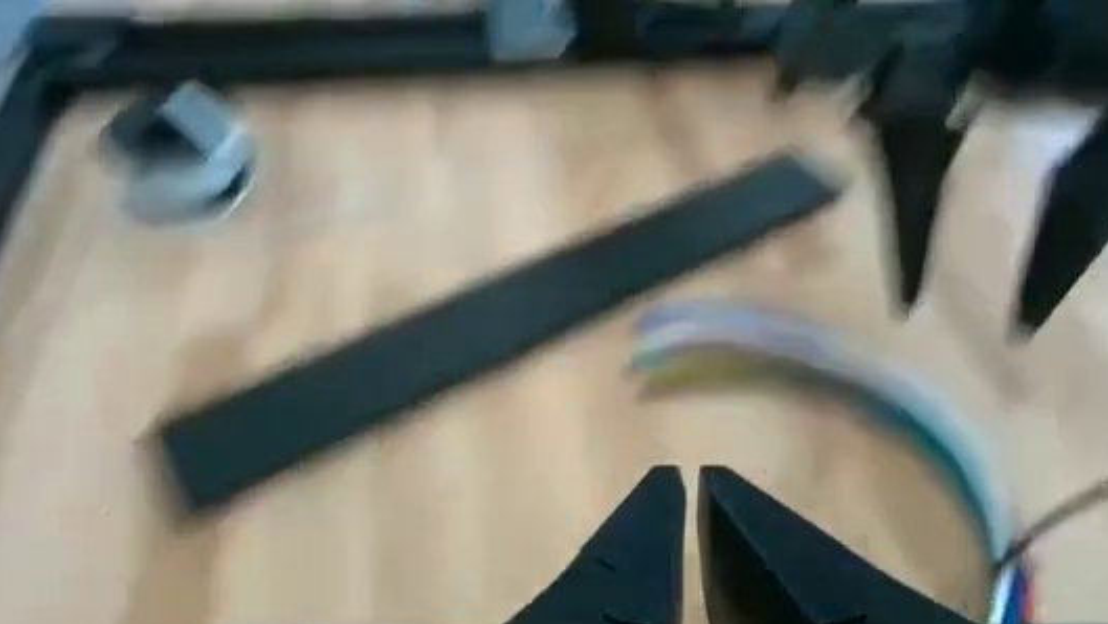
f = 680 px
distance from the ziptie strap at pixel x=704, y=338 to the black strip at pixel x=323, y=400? approx. 0.190 m
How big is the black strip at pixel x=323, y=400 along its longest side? approx. 0.384 m
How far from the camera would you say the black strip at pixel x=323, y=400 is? approx. 0.315 m
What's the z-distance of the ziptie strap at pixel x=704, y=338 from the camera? approx. 0.359 m
